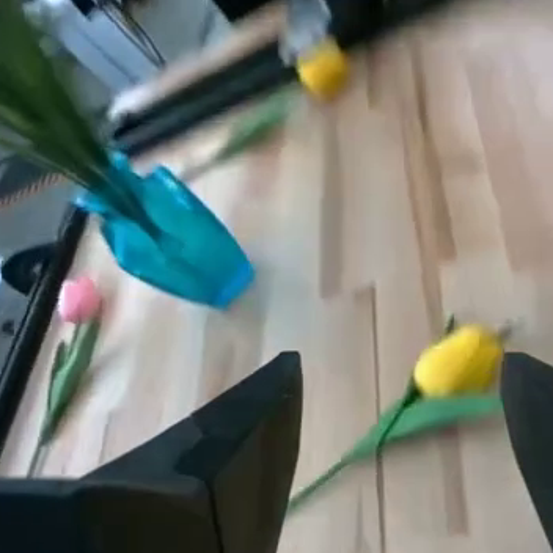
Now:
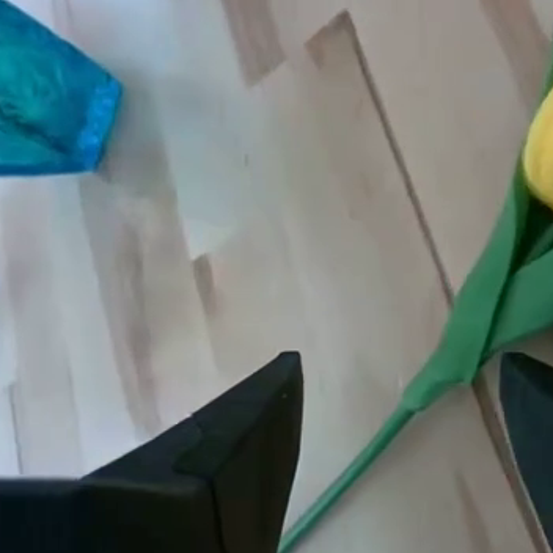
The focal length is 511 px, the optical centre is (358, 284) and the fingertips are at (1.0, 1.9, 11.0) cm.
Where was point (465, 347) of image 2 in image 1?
[375, 436]
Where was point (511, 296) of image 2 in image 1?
[398, 419]
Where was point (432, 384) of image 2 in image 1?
[356, 450]
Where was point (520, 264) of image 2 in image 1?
[405, 407]
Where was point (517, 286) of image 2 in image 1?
[401, 416]
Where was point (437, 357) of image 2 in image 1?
[363, 439]
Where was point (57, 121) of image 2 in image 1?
[216, 278]
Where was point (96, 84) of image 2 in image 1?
[241, 265]
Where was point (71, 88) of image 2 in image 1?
[229, 264]
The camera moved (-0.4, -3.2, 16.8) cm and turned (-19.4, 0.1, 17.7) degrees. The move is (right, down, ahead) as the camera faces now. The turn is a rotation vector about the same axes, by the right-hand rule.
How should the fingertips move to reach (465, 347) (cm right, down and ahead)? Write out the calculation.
Match in image 1: (375, 436)
Lens distortion: small
Without the rotation = (375, 436) rotated by (19.4, -0.1, -17.7) degrees = (391, 250)
Shift in y = 250 - 347 = -97 px
Pixels from centre = 250 - 284 = -34 px
Depth = (focal length * move down - pixels from centre * move ahead) / shift = (511 * (-3.2) - (-34) * 16.8) / (-97) = (-1635.2 - (-571.2)) / (-97) = -1064 / (-97) = 11.0 cm
Right of the camera = (x - centre x) * depth / focal length = (465 - 358) * 11.0 / 511 = 2.3 cm
Down from the camera = (y - centre y) * depth / focal length = (347 - 284) * 11.0 / 511 = 1.4 cm
From the fingertips = (right, down, depth) - fingertips = (2.3, 1.4, 11.0) - (1.0, 1.9, 11.0) = (1.3, -0.5, 0.0) cm
Between the fingers? yes
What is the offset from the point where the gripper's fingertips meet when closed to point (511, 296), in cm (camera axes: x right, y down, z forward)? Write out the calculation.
Match in image 1: (398, 419)
Lens distortion: small
Without the rotation = (398, 419) rotated by (19.4, -0.1, -17.7) degrees = (408, 228)
Shift in x = 408 - 511 = -103 px
Pixels from centre = 408 - 358 = 50 px
Depth = (focal length * move right - pixels from centre * move ahead) / shift = (511 * (-0.4) - 50 * 16.8) / (-103) = (-204.4 - 840) / (-103) = -1044.4 / (-103) = 10.1 cm
Right of the camera = (x - centre x) * depth / focal length = (511 - 358) * 10.1 / 511 = 3.0 cm
Down from the camera = (y - centre y) * depth / focal length = (296 - 284) * 10.1 / 511 = 0.2 cm
From the fingertips = (right, down, depth) - fingertips = (3.0, 0.2, 10.1) - (1.0, 1.9, 11.0) = (2.0, -1.7, -0.9) cm
Between the fingers? no
